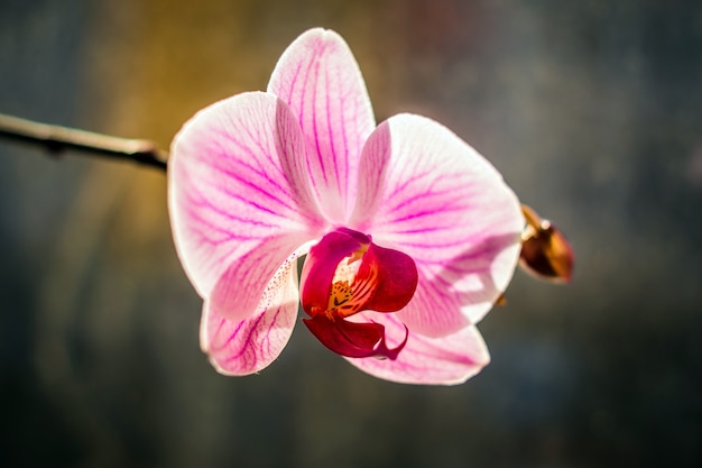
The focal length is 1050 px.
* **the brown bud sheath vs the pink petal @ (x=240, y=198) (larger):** pink petal
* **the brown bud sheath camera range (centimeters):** 25.0
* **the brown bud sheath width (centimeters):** 1.2
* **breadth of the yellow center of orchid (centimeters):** 0.9
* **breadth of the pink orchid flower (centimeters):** 8.0
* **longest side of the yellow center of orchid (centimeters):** 1.9
